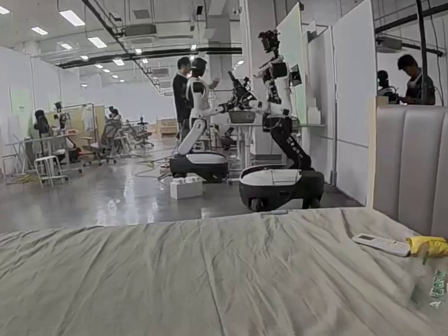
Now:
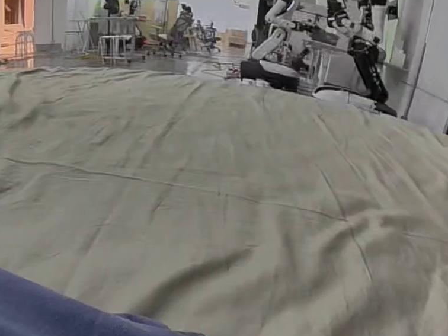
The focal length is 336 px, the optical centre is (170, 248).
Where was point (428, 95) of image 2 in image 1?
[349, 144]
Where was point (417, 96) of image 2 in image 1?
[340, 148]
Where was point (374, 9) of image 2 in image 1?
[278, 81]
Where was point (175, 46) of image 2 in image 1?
[109, 152]
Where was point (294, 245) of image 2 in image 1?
out of view
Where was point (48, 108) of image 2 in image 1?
out of view
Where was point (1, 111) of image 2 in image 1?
out of view
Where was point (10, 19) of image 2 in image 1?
out of view
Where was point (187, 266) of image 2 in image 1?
out of view
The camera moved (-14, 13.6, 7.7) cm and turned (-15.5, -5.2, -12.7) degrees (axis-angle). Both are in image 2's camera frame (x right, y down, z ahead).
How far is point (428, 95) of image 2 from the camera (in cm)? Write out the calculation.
In image 1: (349, 144)
Lens distortion: too large to triangulate
Estimated depth ~ 219.6 cm
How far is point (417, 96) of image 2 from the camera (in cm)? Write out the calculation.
In image 1: (340, 148)
Lens distortion: too large to triangulate
Estimated depth ~ 242.9 cm
